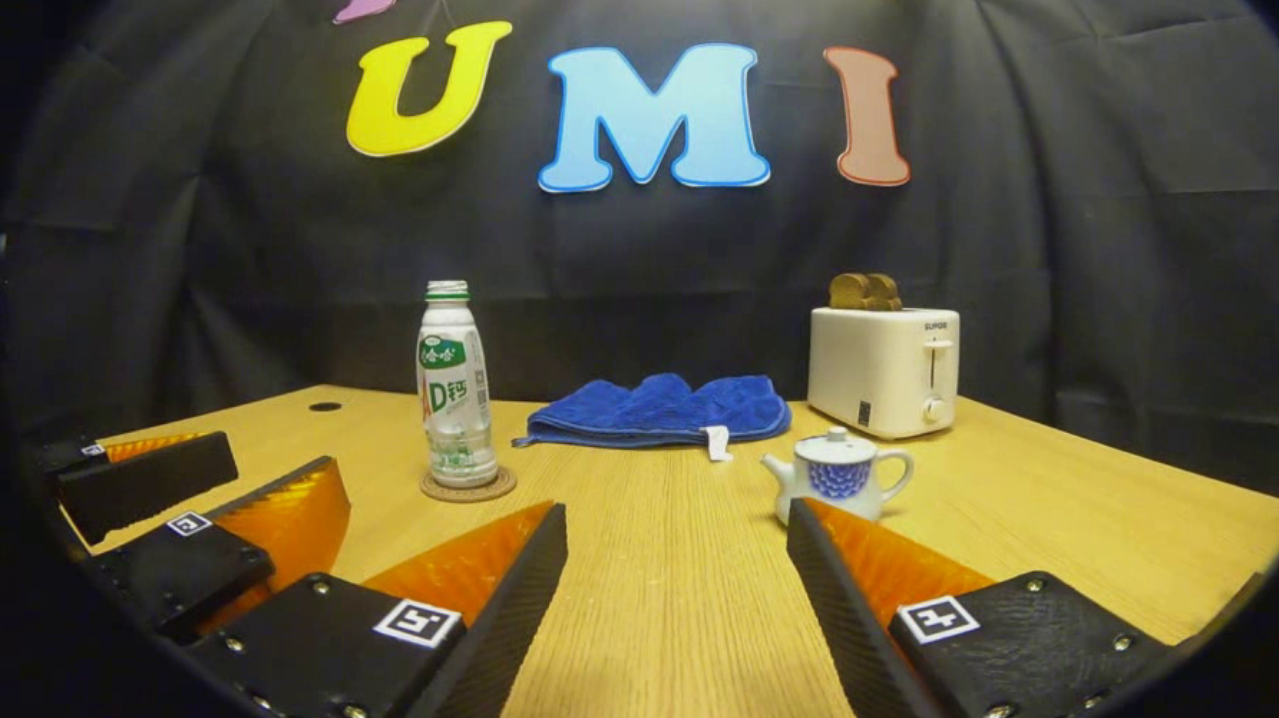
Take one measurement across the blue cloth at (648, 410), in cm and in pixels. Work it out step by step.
True span ~ 31.4 cm
Endpoints: (529, 418), (784, 402)
Apparent span = sqrt((784 - 529)**2 + (418 - 402)**2) = 256 px
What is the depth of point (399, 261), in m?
0.659
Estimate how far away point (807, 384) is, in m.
0.704
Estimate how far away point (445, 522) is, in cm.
28.1
